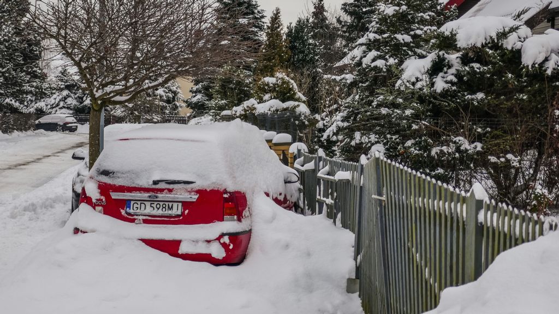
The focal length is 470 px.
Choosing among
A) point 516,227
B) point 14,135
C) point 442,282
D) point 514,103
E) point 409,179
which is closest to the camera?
point 516,227

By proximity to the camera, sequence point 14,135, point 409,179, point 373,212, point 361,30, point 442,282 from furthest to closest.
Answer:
1. point 361,30
2. point 14,135
3. point 373,212
4. point 409,179
5. point 442,282

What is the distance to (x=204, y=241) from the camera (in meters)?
4.29

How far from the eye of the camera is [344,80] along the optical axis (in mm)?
14125

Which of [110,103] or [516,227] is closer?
[516,227]

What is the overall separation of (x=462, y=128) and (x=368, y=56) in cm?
389

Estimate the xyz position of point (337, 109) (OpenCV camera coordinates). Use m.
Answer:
(2.79, -2.29, 22.66)

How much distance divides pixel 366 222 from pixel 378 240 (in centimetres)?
59

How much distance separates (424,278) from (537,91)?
26.8 feet

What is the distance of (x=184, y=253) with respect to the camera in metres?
4.26

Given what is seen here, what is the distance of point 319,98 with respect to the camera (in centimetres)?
2823

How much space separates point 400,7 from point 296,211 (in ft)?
25.2

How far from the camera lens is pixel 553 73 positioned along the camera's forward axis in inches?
375

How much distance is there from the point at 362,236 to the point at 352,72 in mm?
20405

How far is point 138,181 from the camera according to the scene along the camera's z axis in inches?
172

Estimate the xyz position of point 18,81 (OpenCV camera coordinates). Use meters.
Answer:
(-16.24, -4.70, 29.33)

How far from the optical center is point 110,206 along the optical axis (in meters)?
4.41

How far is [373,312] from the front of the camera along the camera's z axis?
161 inches

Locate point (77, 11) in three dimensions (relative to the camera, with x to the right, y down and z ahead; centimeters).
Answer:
(-346, -249, 806)

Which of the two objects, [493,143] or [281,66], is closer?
[493,143]

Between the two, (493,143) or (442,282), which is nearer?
(442,282)

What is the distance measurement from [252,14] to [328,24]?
14.0 meters

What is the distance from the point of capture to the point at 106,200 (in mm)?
4426
